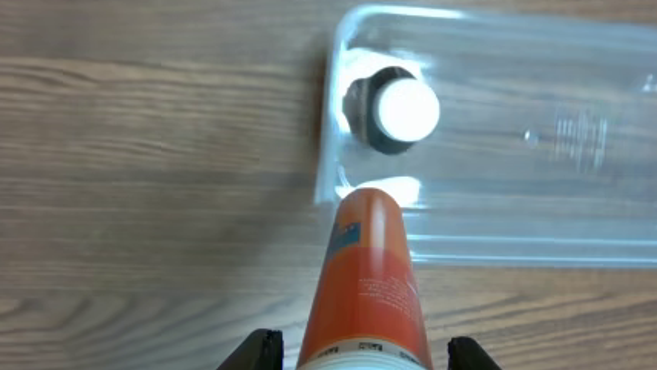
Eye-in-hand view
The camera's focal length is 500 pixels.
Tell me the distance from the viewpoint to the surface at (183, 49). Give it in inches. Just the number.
13.2
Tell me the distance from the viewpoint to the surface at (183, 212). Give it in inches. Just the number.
13.8
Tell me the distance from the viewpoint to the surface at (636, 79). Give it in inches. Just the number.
14.2
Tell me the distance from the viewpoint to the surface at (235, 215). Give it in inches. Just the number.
13.9
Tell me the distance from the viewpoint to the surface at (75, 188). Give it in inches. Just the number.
13.5
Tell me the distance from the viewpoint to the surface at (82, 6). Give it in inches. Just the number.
12.8
